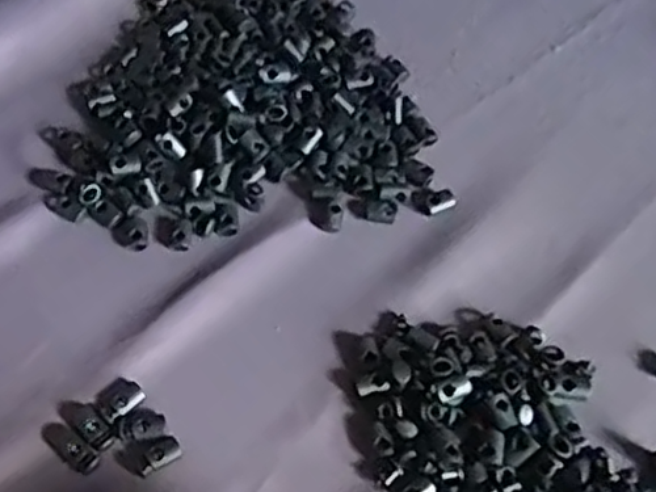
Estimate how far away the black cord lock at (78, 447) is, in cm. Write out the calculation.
Edge pixels: (53, 429), (97, 467)
True size ≈ 2.4 cm
Size in the image = √((97 - 53)² + (467 - 429)²) = 58 px
Focal length ≈ 800 px
Distance = focal length · true size / size in the image = 800 · 2.4 / 58 = 33.1 cm
